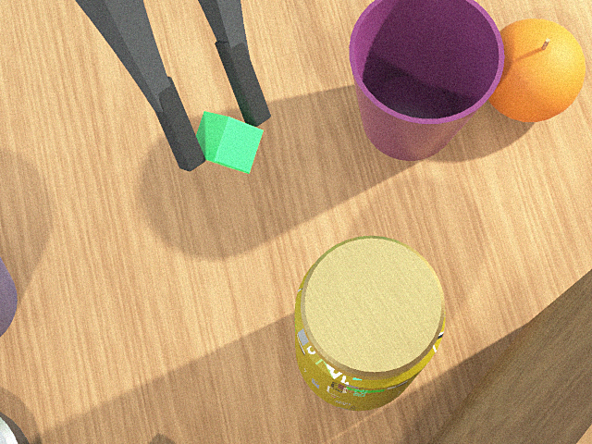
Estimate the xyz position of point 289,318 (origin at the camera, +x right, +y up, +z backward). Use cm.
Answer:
(-0.4, -5.9, -57.7)

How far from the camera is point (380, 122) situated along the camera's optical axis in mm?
546

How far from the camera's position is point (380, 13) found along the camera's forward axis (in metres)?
0.55

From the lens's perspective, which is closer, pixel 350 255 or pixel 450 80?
pixel 350 255

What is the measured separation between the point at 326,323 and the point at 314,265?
0.03m

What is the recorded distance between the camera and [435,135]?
544 mm

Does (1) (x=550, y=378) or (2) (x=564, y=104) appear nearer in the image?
(1) (x=550, y=378)

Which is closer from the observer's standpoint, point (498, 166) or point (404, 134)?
point (404, 134)

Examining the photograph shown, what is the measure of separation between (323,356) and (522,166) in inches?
9.10

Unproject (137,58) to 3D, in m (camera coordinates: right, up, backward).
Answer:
(-0.059, 0.061, -0.355)

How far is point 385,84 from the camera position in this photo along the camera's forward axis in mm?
618

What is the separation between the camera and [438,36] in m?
0.58

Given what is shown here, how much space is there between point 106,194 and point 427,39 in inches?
8.76

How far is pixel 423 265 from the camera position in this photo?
45.3cm

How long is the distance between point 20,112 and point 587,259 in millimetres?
373

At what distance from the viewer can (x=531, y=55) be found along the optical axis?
0.56 m

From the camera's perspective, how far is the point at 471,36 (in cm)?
55.7
